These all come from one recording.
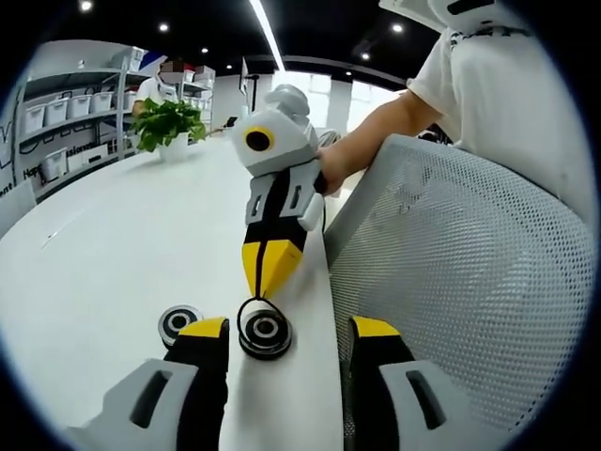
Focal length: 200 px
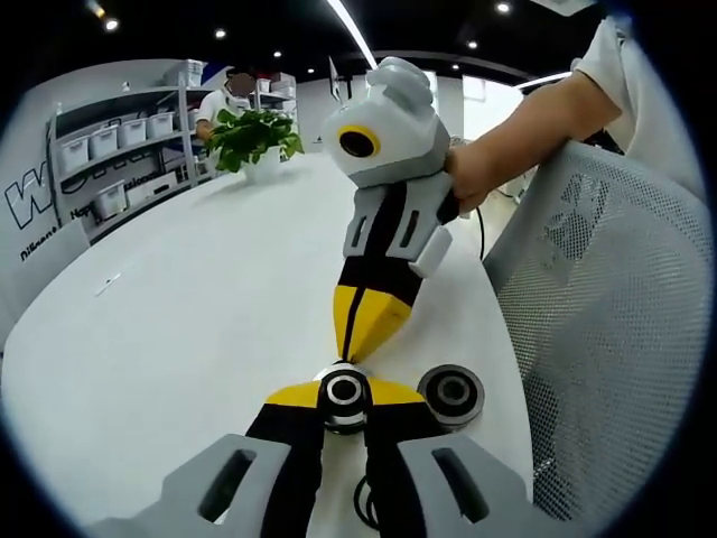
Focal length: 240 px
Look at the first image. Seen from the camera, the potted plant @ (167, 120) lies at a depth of 57.8 cm.
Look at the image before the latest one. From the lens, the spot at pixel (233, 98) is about 428.7 cm away.
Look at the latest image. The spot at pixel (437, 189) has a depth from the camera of 13.6 cm.
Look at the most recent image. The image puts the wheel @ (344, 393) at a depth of 12.0 cm.
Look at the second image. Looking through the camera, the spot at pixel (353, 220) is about 18.4 cm away.
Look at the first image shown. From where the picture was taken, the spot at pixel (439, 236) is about 14.8 cm away.
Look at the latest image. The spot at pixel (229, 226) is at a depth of 41.0 cm.
